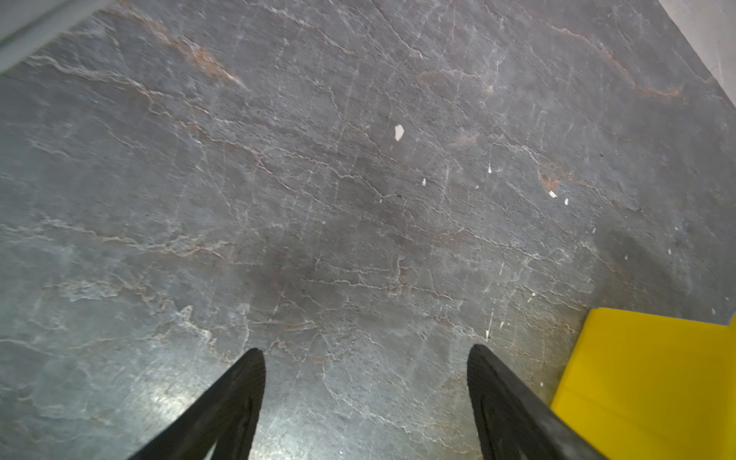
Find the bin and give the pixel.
column 656, row 378
